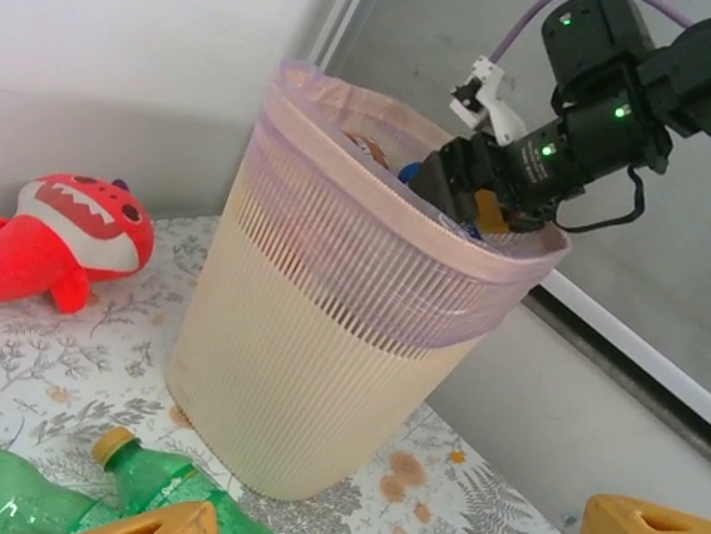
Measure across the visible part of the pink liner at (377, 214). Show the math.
True span ≈ 22.3 cm
Opposite edges: (260, 114), (500, 320)
Apparent span = √((500 − 260)² + (320 − 114)²) = 316 px
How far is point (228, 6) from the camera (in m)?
0.686
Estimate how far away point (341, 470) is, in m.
0.517
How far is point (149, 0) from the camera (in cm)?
60.8
